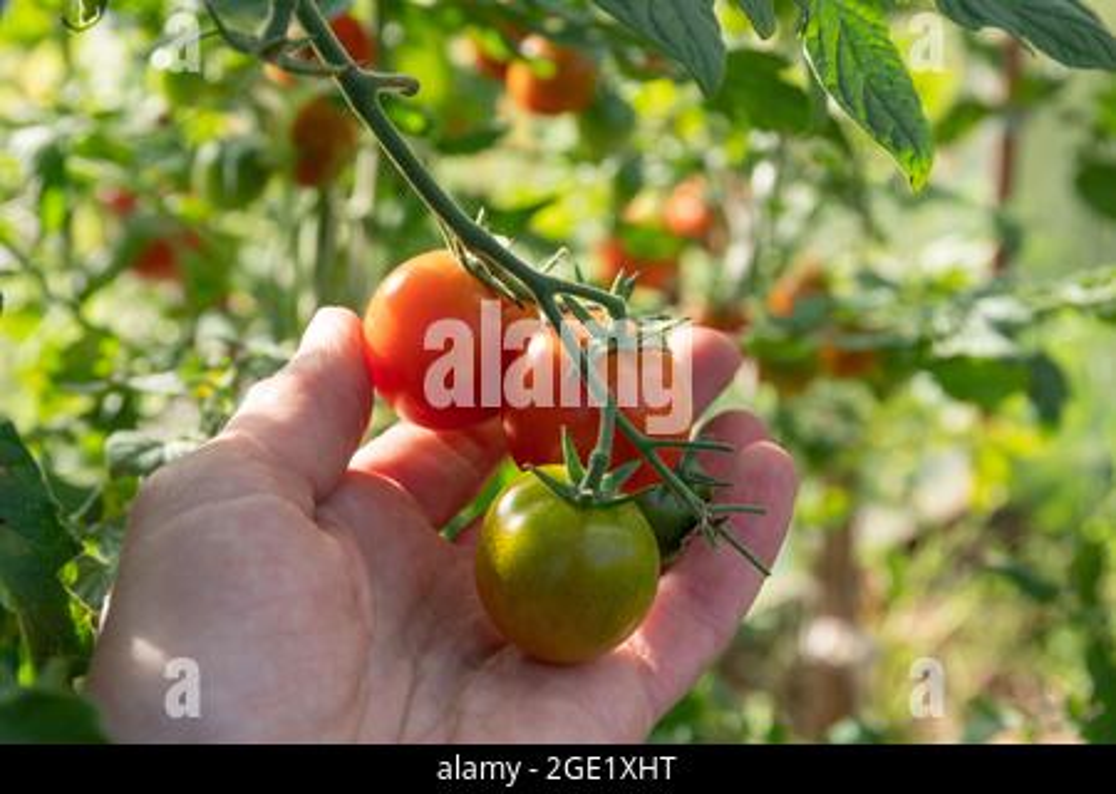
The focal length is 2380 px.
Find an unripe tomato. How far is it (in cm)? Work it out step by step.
Pixel: (564, 571)
Opposite edges: (484, 517), (641, 621)
Size in pixels = sqrt((641 - 484)^2 + (621 - 517)^2) = 188 px
Real size ≈ 3.3 cm
Depth = focal length * real size / size in pixels = 2380 * 3.3 / 188 = 41.8 cm
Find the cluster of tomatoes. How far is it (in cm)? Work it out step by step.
Pixel: (529, 514)
Opposite edges: (420, 256), (628, 633)
Size in pixels = sqrt((628 - 420)^2 + (633 - 256)^2) = 431 px
Real size ≈ 7.7 cm
Depth = focal length * real size / size in pixels = 2380 * 7.7 / 431 = 42.5 cm
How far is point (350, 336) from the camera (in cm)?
47.9
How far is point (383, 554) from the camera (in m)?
0.466
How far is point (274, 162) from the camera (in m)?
0.600
